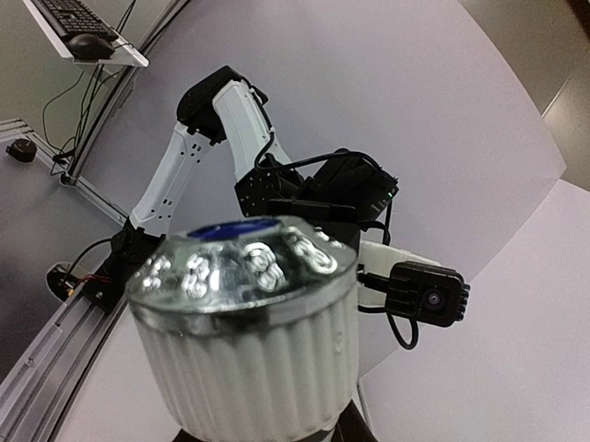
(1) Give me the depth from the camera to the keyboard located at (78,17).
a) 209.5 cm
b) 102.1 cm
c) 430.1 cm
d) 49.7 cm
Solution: d
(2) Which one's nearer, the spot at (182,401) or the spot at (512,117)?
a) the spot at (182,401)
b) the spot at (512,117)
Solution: a
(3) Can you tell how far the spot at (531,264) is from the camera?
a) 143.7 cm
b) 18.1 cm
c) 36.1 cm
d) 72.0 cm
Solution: d
